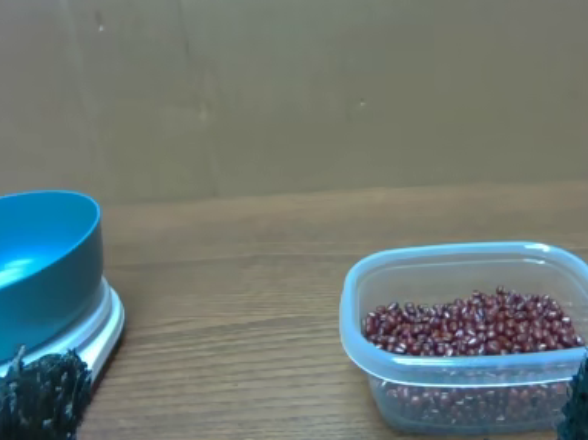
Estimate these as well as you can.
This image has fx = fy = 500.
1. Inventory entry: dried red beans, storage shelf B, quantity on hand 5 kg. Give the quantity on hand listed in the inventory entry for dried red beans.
5 kg
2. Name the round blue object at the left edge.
A bowl.
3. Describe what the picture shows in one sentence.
A clear plastic container of dark red beans sits on a wooden surface, with a blue bowl on a white base at the left and a plain wall behind.
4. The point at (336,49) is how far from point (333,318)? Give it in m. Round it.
About 0.31 m, straight-line.
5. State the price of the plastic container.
Can't tell from the photo.
